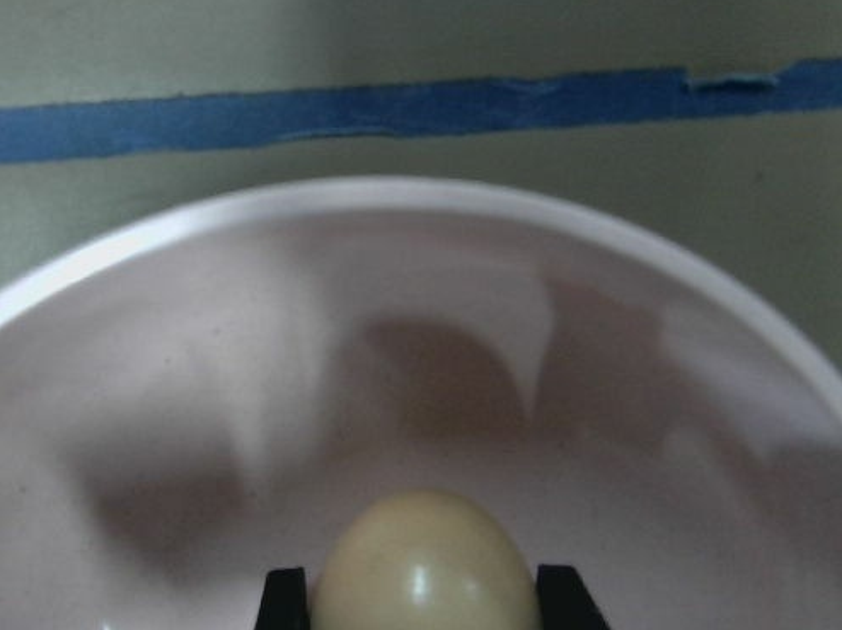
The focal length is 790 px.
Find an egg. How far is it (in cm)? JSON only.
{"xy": [426, 625], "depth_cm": 13.6}
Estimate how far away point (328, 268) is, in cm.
13.5
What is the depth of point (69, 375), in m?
0.129
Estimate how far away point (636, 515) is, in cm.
16.4
